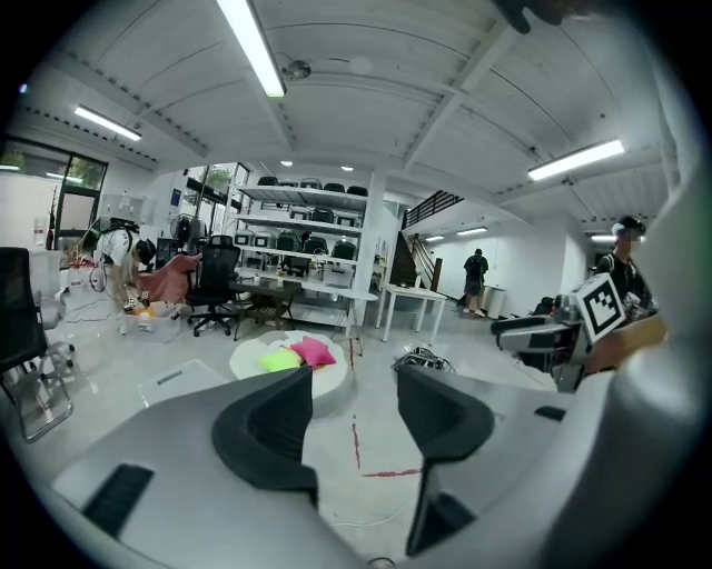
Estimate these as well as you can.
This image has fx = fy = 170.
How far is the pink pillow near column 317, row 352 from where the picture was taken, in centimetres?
The depth is 117.4 centimetres.

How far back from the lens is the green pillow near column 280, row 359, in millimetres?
Around 1034 millimetres.

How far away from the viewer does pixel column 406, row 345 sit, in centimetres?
I'd say 229.0 centimetres.

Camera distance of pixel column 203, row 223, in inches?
I'd estimate 165.4 inches.

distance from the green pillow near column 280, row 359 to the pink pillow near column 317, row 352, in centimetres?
My estimate is 26.8 centimetres.

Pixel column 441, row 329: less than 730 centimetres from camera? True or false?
true

